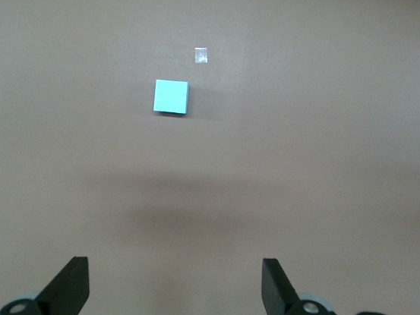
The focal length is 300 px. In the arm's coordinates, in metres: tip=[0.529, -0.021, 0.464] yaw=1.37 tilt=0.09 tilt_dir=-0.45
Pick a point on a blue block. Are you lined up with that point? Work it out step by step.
Blue block: at (170, 96)
Where the gripper would land: (195, 143)
Error right in the image ≈ -0.043 m
Error up in the image ≈ 0.098 m
Image right, in the arm's axes = (cos(yaw), sin(yaw)) = (cos(1.37), sin(1.37)) = (0.199, 0.980)
Image up, in the arm's axes = (-sin(yaw), cos(yaw)) = (-0.980, 0.199)
Move = error right * image right + error up * image up = -0.043 * (0.199, 0.980) + 0.098 * (-0.980, 0.199) = (-0.105, -0.023) m
Goal = tip + move = (0.529, -0.021) + (-0.105, -0.023) = (0.424, -0.044) m
Length of the move = sqrt((-0.105)^2 + (-0.023)^2) = 0.107 m
Lined up (within 0.02 m)? 0.107 >= 0.02, so no
